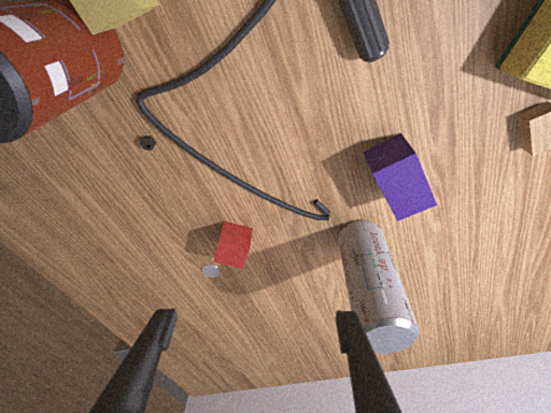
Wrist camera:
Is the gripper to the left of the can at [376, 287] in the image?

Yes

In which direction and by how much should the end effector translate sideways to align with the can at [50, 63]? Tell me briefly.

12.3 centimeters to the left or so.

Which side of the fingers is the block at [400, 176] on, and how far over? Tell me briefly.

Should be 11.8 centimeters to the right.

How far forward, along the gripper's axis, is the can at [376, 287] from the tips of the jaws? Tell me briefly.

About 10.1 centimeters.

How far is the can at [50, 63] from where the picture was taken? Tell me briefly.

Maybe 17.3 centimeters.

